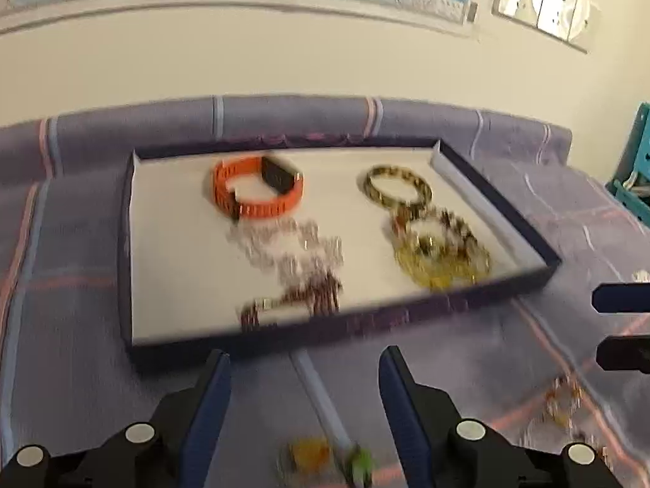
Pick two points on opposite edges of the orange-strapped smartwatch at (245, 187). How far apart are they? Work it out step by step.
True size: about 6.6 cm
Edges: (212, 191), (302, 183)
Apparent size = sqrt((302 - 212)^2 + (191 - 183)^2) = 90 px
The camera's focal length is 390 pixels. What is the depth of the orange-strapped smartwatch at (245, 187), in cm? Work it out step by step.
Distance = focal length * true size / apparent size = 390 * 6.6 / 90 = 28.6 cm
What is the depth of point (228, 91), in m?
0.352
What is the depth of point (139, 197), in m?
0.275
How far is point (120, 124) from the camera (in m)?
0.314
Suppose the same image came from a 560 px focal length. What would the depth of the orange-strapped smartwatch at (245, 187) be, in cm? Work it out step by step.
Distance = focal length * true size / apparent size = 560 * 6.6 / 90 = 41.1 cm
